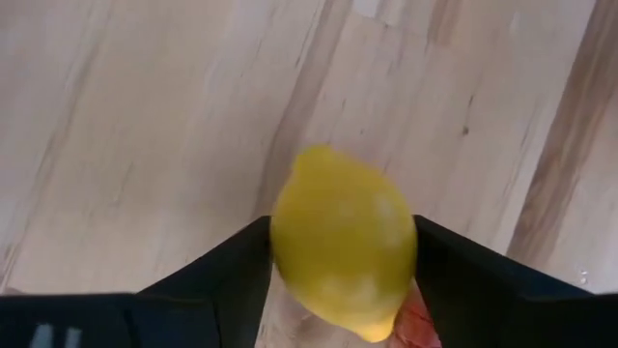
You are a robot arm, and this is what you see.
What is the depth value of the yellow lemon, in inches? Use a full sentence. Answer: The camera's distance to the yellow lemon comes out to 3.3 inches.
Can the hand, opened 1.3 inches, get around the yellow lemon? Reply YES or NO. Answer: NO
